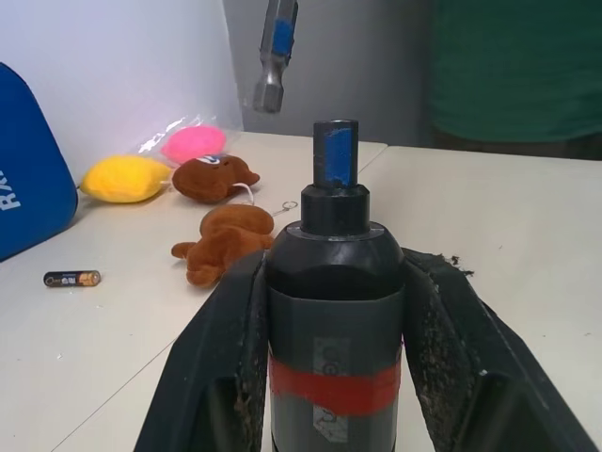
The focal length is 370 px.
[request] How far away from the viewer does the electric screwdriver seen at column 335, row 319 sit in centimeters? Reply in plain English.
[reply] About 8.0cm from the camera.
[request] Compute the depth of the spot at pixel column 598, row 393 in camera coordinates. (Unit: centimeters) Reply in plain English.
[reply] Approximately 20.3cm.
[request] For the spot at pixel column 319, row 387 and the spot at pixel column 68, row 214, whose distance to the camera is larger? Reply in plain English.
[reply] That's the spot at pixel column 68, row 214.
